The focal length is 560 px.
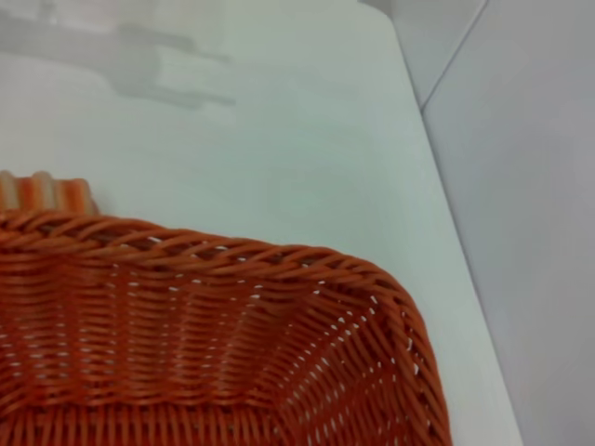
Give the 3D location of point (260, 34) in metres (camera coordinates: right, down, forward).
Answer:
(-0.039, -0.172, 0.514)

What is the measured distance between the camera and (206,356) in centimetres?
24.2

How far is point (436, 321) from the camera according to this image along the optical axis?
0.36 m

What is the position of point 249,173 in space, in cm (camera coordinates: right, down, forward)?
(-3.7, -3.5, 38.8)

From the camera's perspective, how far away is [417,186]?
17.48 inches

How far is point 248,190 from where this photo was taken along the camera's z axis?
377 mm

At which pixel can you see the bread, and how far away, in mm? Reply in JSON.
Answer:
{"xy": [46, 194], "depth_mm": 277}

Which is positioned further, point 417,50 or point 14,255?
point 417,50

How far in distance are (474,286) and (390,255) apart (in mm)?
65

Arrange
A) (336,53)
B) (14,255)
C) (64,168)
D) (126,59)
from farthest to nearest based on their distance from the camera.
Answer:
(336,53)
(126,59)
(64,168)
(14,255)

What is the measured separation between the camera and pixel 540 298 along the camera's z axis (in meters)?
0.33

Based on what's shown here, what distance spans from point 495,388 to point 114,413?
0.714 ft

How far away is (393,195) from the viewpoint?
426mm

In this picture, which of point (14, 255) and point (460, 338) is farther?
point (460, 338)

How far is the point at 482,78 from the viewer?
1.429 ft

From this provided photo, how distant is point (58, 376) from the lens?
23.3cm

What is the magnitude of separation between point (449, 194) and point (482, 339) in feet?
0.43

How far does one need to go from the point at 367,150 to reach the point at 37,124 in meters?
0.24
